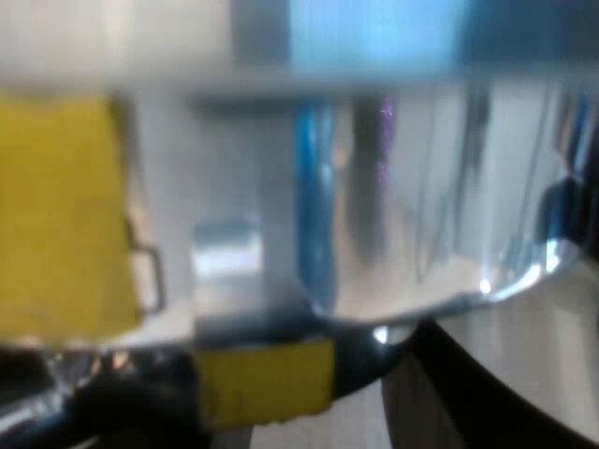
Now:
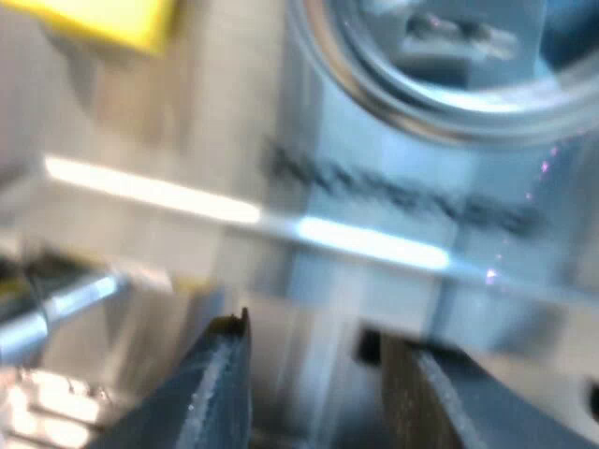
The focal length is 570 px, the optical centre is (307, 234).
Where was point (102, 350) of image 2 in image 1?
out of view
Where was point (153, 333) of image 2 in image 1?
out of view
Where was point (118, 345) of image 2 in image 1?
out of view
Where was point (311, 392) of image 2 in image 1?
out of view
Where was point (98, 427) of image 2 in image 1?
out of view
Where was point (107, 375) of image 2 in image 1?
out of view
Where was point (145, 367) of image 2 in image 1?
out of view
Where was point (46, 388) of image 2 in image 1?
out of view
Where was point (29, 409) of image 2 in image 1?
out of view
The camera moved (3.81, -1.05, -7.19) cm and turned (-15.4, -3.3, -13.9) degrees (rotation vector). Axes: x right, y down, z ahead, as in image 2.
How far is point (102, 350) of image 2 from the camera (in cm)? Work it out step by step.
Same point in image 1: out of view, so can't triangulate
Depth by eye ~ 27.0 cm
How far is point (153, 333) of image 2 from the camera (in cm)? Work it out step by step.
Same point in image 1: out of view, so can't triangulate
Depth by eye ~ 26.0 cm
